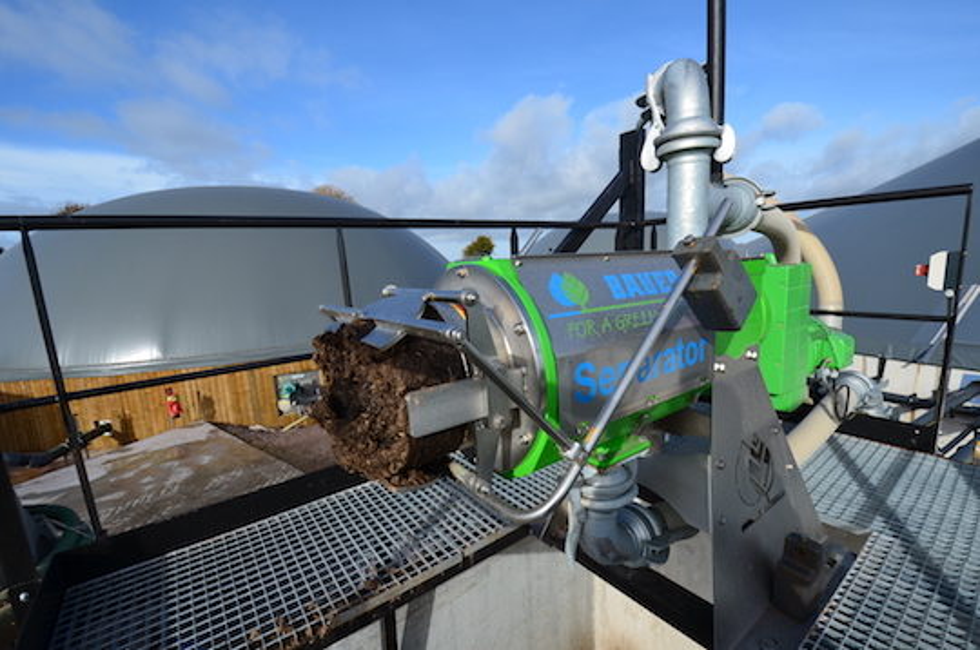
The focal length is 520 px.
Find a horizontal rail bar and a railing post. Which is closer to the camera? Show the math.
Horizontal rail bar: at (879, 196), depth: about 227.9 cm
Railing post: at (60, 380), depth: about 163.5 cm
Comparison: 163.5 < 227.9
Answer: railing post
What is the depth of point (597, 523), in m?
1.49
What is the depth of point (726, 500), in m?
1.42
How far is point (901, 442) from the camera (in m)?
2.57
